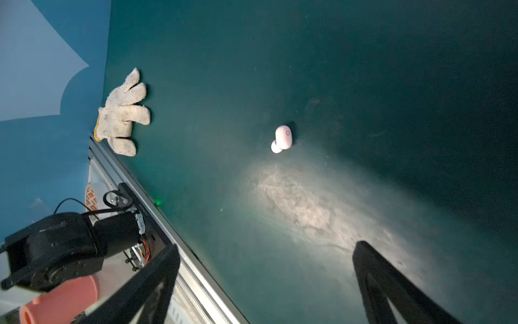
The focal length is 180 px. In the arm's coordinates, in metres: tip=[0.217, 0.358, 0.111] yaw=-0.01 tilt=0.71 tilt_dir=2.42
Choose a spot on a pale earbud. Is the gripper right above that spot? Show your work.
Pale earbud: at (283, 142)
Going straight down, the gripper lands at: (313, 201)
Gap right in the picture ~ -0.026 m
Gap up in the picture ~ 0.054 m
Picture right, in the arm's axes = (cos(yaw), sin(yaw)) = (cos(-0.01), sin(-0.01)) = (1.000, -0.010)
Picture up, in the arm's axes = (-sin(yaw), cos(yaw)) = (0.010, 1.000)
Move = gap right * picture right + gap up * picture up = -0.026 * (1.000, -0.010) + 0.054 * (0.010, 1.000) = (-0.025, 0.054) m
Target = tip + move = (0.217, 0.358) + (-0.025, 0.054) = (0.192, 0.412) m
Distance to move = sqrt((-0.025)**2 + 0.054**2) = 0.060 m
Lined up (within 0.02 m)? 0.060 >= 0.02, so no
